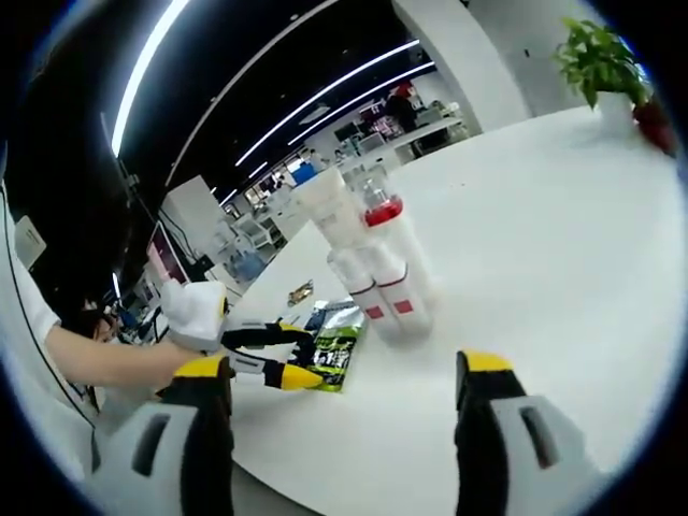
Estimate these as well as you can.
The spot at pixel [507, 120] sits 1640 mm from the camera.
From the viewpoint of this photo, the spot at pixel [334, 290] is 404 mm away.
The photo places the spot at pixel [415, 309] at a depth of 198 mm.
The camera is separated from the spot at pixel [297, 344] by 318 mm.
